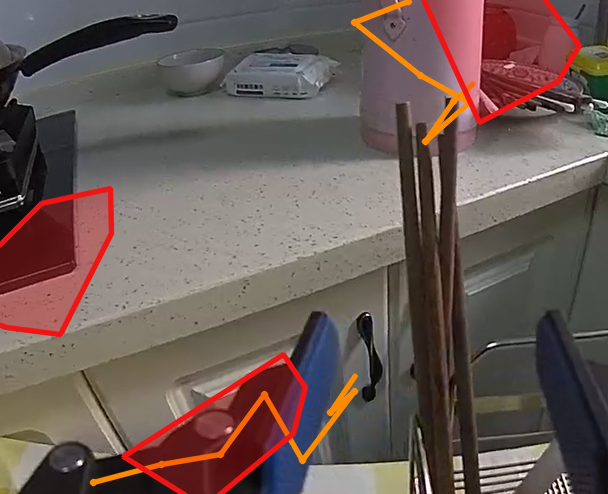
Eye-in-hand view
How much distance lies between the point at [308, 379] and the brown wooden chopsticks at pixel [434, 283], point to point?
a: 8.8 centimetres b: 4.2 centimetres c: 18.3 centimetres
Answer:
a
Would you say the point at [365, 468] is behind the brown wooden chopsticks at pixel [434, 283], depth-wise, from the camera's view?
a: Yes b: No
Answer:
a
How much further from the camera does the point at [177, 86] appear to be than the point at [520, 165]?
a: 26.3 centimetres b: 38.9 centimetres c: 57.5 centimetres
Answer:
a
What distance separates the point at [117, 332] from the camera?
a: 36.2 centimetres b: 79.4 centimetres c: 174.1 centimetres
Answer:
a
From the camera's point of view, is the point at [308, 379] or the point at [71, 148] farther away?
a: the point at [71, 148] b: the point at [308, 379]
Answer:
a
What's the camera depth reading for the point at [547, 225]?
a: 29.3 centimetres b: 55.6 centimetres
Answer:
b
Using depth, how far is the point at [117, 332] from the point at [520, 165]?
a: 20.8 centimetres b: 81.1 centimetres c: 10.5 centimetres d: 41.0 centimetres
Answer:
d
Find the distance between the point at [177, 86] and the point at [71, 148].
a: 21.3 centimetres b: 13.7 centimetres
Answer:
a
